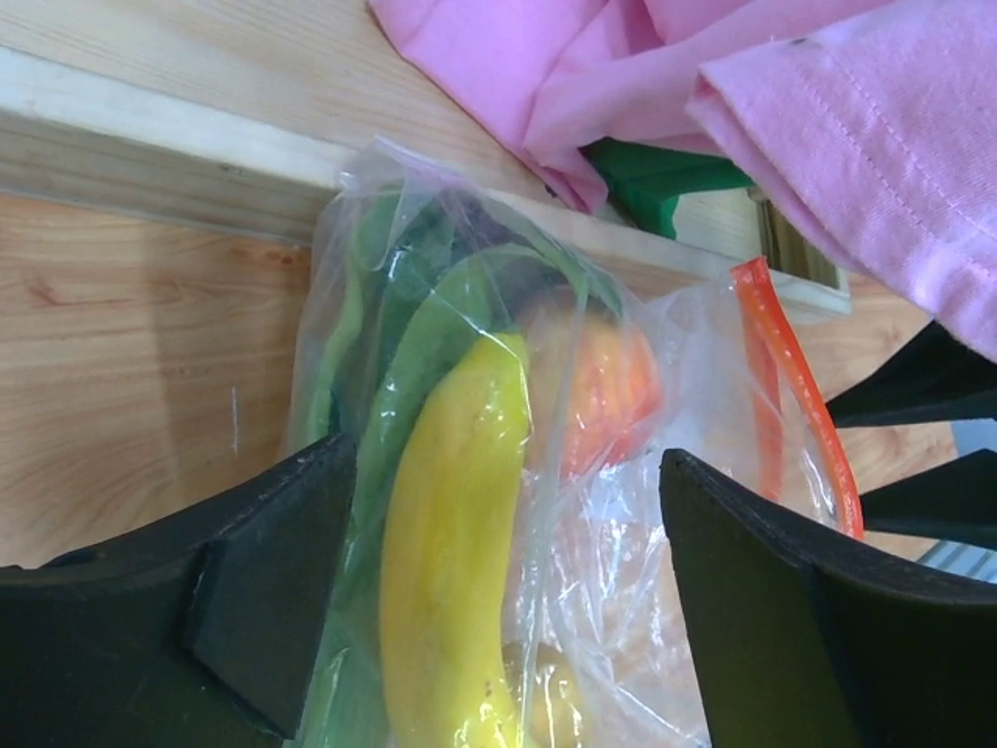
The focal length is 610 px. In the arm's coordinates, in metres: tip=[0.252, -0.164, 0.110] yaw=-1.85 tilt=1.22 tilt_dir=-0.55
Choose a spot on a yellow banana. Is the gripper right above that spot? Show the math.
Yellow banana: pixel (444, 530)
Going straight down, the gripper lands at: (490, 458)
Gap right in the image ≈ -0.008 m
Gap up in the image ≈ -0.018 m
Image right, in the arm's axes = (cos(yaw), sin(yaw)) = (cos(-1.85), sin(-1.85)) = (-0.276, -0.961)
Image up, in the arm's axes = (-sin(yaw), cos(yaw)) = (0.961, -0.276)
Move = gap right × image right + gap up × image up = -0.008 × (-0.276, -0.961) + (-0.018) × (0.961, -0.276) = (-0.015, 0.013) m
Target = tip + move = (0.252, -0.164) + (-0.015, 0.013) = (0.237, -0.151) m
Length of the move = √((-0.015)² + 0.013²) = 0.01985 m
Lined up (within 0.02 m)? 0.01985 < 0.02, so yes
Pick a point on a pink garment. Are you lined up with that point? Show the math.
Pink garment: pixel (873, 141)
Going straight down, the gripper lands at: (490, 458)
Gap right in the image ≈ 0.028 m
Gap up in the image ≈ 0.057 m
Image right, in the arm's axes = (cos(yaw), sin(yaw)) = (cos(-1.85), sin(-1.85)) = (-0.276, -0.961)
Image up, in the arm's axes = (-sin(yaw), cos(yaw)) = (0.961, -0.276)
Move = gap right × image right + gap up × image up = 0.028 × (-0.276, -0.961) + 0.057 × (0.961, -0.276) = (0.047, -0.043) m
Target = tip + move = (0.252, -0.164) + (0.047, -0.043) = (0.299, -0.207) m
Length of the move = √(0.047² + (-0.043)²) = 0.064 m
Lined up (within 0.02 m)? 0.064 ≥ 0.02, so no
